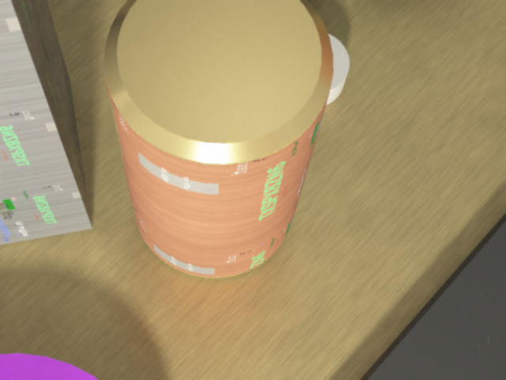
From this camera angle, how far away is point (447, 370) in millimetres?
328

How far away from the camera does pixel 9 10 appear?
206mm

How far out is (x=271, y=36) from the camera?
25.0 cm

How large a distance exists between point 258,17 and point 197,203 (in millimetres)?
60

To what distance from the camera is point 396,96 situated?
1.259ft

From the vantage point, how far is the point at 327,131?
1.232 feet

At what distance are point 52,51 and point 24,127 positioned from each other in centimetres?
5.3

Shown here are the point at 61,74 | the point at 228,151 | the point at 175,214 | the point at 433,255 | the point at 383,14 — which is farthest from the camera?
the point at 383,14

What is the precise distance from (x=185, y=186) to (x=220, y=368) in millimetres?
105

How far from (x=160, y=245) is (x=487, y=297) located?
5.04 inches

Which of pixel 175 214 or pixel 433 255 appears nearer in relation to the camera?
pixel 175 214

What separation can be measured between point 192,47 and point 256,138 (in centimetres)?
3.3

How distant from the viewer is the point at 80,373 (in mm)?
309

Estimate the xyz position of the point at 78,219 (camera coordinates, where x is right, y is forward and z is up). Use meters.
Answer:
(-0.068, 0.341, -0.012)

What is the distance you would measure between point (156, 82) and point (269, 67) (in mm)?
32

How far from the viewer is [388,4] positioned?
1.316ft

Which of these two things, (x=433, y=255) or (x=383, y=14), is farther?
(x=383, y=14)

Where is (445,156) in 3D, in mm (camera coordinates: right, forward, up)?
(82, 374, 14)

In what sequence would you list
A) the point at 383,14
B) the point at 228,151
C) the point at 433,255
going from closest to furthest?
the point at 228,151, the point at 433,255, the point at 383,14

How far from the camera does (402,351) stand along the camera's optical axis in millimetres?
330

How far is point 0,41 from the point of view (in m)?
0.217

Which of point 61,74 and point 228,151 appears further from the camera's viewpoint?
point 61,74

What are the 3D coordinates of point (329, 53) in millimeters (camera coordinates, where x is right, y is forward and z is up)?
(22, 252, 39)
